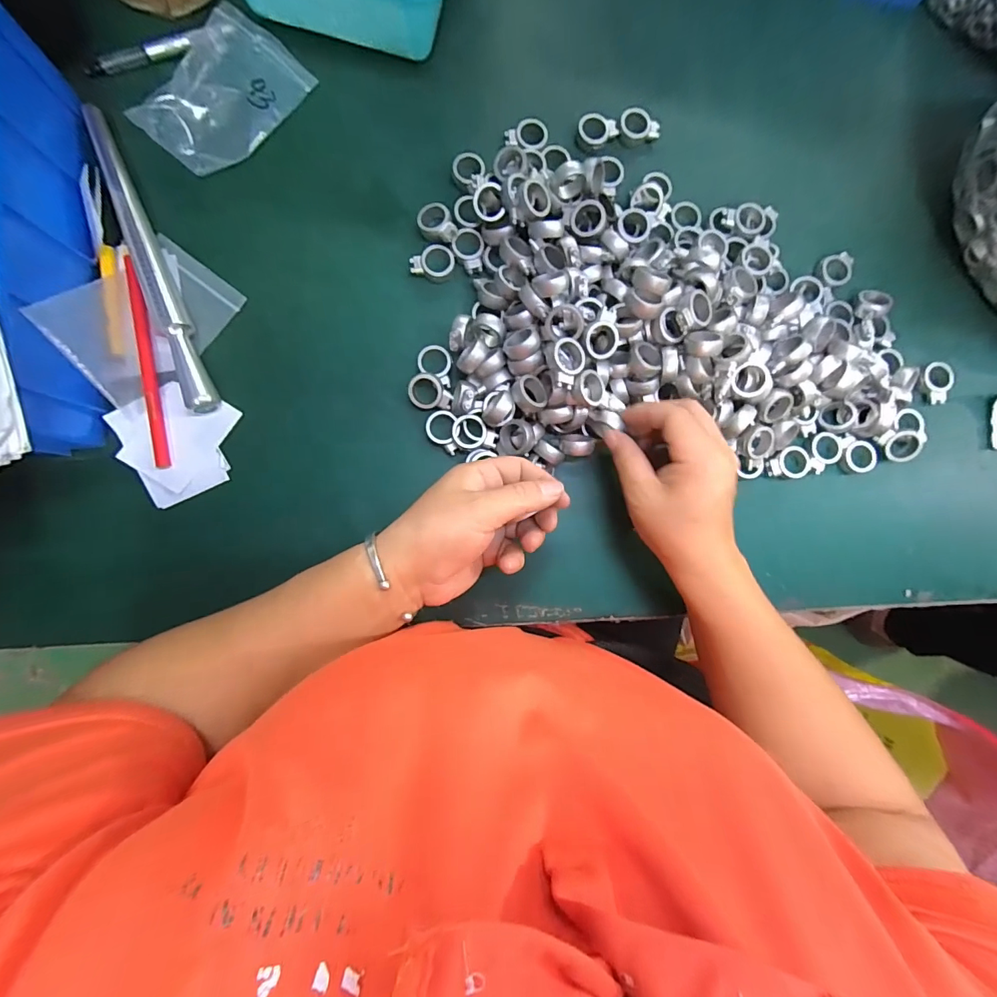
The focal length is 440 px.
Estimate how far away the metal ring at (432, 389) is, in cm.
33.0
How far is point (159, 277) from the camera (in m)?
0.306
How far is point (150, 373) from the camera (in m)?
0.311
